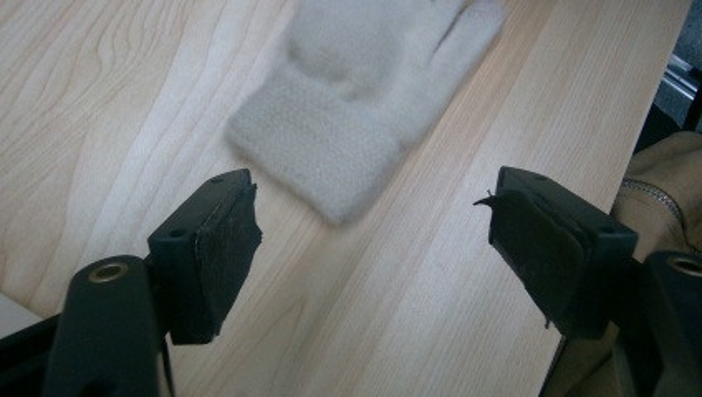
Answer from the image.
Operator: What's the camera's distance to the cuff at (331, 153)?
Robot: around 171 mm
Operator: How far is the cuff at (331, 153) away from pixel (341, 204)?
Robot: around 25 mm
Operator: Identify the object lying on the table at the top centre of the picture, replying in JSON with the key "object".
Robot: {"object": "glove"}
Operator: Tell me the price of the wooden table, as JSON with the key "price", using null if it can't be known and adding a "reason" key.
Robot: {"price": null, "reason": "The photo doesn't show what the table cost."}
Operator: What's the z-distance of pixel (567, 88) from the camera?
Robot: around 213 mm
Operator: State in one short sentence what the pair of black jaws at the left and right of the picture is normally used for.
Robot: They are used for gripping and picking up objects.
